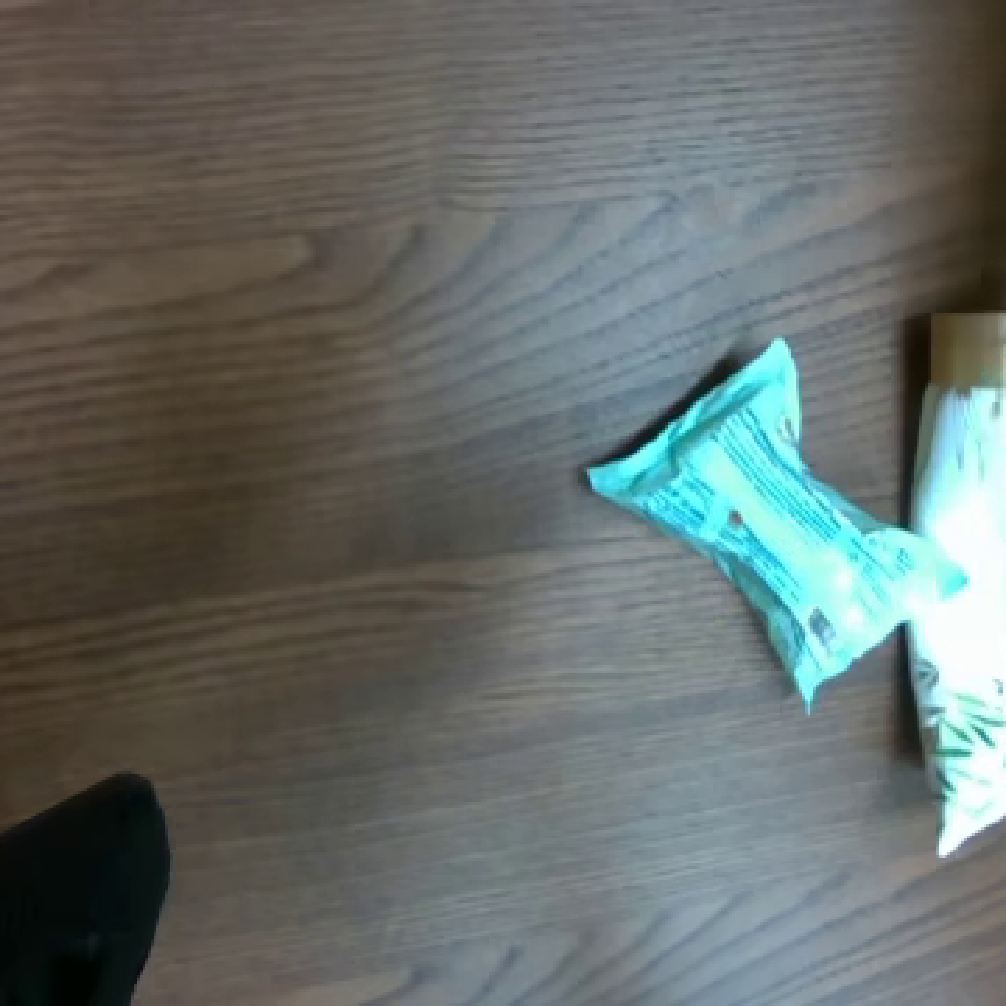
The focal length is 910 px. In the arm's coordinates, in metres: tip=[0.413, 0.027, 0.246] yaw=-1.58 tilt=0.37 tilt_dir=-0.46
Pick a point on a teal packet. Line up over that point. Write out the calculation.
Teal packet: at (836, 574)
Going straight down, the gripper lands at: (513, 513)
Gap right in the image ≈ 0.114 m
Gap up in the image ≈ -0.019 m
Image right, in the arm's axes = (cos(yaw), sin(yaw)) = (cos(-1.58), sin(-1.58)) = (-0.009, -1.000)
Image up, in the arm's axes = (-sin(yaw), cos(yaw)) = (1.000, -0.009)
Move = gap right × image right + gap up × image up = 0.114 × (-0.009, -1.000) + (-0.019) × (1.000, -0.009) = (-0.020, -0.114) m
Goal = tip + move = (0.413, 0.027) + (-0.020, -0.114) = (0.393, -0.087) m
Distance to move = √((-0.020)² + (-0.114)²) = 0.116 m
Lined up to begin with (within 0.02 m)? 0.116 ≥ 0.02, so no
